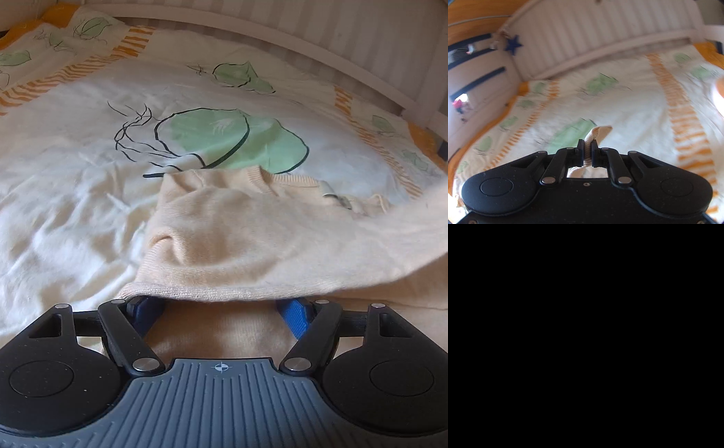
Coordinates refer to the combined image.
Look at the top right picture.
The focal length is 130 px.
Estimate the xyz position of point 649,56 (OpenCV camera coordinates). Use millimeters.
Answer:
(451, -409, 795)

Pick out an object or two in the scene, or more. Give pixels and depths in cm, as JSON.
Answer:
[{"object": "blue star", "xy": [513, 45], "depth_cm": 109.3}]

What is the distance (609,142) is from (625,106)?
0.675ft

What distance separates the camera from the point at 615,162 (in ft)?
0.248

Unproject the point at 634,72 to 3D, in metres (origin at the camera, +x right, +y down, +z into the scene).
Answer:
(0.314, -0.267, 0.797)

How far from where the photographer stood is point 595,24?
883 millimetres

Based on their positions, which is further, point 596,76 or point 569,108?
point 596,76

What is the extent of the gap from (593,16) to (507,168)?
1144mm

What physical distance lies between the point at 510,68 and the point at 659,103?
4.805 feet

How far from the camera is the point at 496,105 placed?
1020 millimetres

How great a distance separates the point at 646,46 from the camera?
0.862 m

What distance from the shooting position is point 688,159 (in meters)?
0.212

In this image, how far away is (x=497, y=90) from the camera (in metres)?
1.064

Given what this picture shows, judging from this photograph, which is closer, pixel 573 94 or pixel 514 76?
pixel 573 94

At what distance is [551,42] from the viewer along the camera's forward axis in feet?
3.451

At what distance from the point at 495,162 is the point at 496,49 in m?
1.186

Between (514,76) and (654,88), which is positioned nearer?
(654,88)

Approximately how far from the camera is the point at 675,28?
2.270 feet
